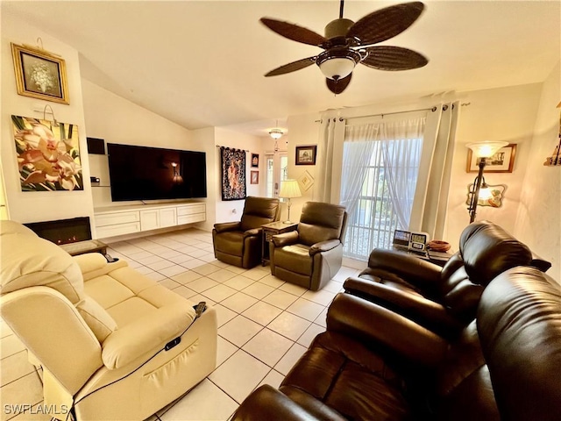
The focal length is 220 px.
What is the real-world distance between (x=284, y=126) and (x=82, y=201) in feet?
12.4

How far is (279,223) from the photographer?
336 cm

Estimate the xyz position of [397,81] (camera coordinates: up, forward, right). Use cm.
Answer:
(145, 246, 132)

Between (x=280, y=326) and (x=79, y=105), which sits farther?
(x=79, y=105)

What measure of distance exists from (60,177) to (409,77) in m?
4.33

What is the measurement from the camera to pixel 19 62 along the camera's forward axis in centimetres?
240

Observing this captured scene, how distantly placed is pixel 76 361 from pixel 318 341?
110 cm

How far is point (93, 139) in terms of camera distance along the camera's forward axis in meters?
3.69

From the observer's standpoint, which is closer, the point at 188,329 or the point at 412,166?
the point at 188,329

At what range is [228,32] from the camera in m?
2.12

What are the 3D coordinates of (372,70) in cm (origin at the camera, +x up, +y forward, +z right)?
(150, 235, 98)

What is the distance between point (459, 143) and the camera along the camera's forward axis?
2.60 meters

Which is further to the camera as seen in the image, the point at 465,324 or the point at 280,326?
the point at 280,326

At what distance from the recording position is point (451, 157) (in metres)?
2.57

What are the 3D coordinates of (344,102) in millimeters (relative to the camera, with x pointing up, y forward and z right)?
(1517, 3068, 903)

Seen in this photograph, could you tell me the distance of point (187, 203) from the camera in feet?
16.6

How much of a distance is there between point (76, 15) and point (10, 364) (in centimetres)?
314

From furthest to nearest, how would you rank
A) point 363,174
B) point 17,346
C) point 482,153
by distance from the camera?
point 363,174, point 482,153, point 17,346

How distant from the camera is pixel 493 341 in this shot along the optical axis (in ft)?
2.35

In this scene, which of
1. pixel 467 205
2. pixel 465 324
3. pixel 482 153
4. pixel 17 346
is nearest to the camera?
pixel 465 324

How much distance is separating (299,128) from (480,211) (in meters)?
2.73

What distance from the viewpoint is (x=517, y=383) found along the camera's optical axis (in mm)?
543

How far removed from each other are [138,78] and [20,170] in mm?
1914
